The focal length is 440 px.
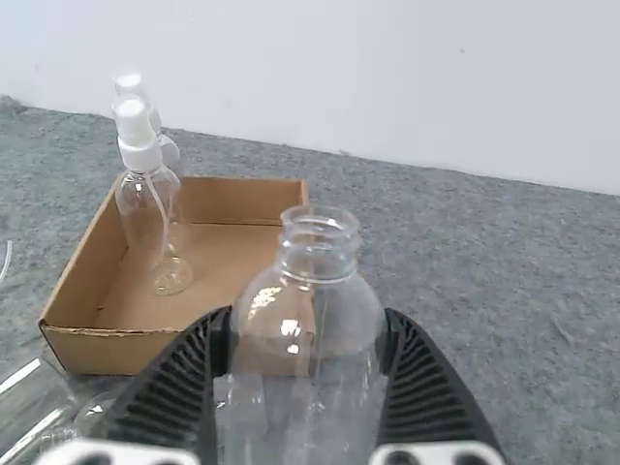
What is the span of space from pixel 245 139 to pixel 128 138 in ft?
0.939

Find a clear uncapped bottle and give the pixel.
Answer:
[315, 242]

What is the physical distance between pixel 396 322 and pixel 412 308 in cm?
22.8

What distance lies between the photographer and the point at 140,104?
245mm

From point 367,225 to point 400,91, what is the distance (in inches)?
6.13

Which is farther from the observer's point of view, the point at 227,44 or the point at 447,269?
the point at 227,44

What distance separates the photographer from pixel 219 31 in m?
0.454

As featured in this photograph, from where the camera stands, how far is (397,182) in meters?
0.481

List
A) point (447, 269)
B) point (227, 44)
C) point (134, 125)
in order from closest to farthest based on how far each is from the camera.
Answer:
point (134, 125), point (447, 269), point (227, 44)

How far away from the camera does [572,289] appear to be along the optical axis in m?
0.375

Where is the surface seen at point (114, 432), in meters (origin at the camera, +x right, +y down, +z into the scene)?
(-0.036, 0.035, 0.077)

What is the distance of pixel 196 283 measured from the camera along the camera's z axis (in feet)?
1.116

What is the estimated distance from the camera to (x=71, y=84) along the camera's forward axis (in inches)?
20.38

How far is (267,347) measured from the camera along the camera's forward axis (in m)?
0.114

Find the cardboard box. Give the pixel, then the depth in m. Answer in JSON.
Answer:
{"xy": [108, 344], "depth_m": 0.252}

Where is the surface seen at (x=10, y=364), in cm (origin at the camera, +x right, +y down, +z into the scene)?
(-19.6, 8.3, 27.7)

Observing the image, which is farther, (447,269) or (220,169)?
(220,169)

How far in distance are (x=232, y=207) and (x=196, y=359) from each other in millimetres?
292

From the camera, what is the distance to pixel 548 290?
0.371 meters
